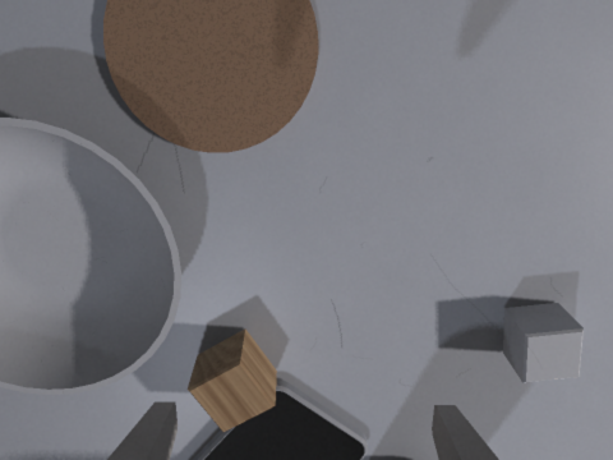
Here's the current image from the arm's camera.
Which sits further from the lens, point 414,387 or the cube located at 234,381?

Point 414,387

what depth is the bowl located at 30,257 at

0.240 m

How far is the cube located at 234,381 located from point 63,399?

0.104 m

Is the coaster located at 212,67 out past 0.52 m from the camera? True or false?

False

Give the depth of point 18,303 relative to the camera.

0.245 m

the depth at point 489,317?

0.262 m

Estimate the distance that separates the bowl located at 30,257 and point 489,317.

0.223 m

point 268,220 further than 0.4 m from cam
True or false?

False

